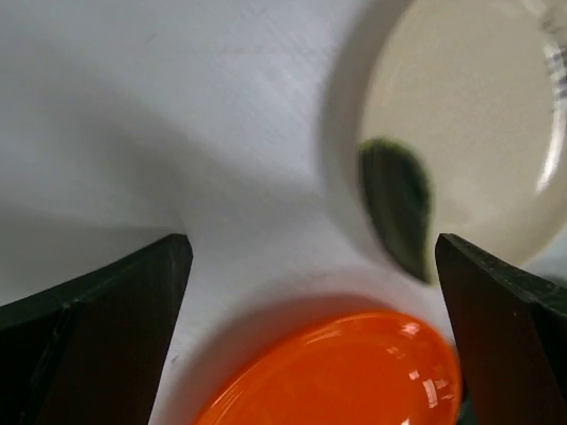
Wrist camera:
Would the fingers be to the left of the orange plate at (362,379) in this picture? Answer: Yes.
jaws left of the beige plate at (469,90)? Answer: Yes.
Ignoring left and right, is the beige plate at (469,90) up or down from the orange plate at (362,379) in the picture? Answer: up
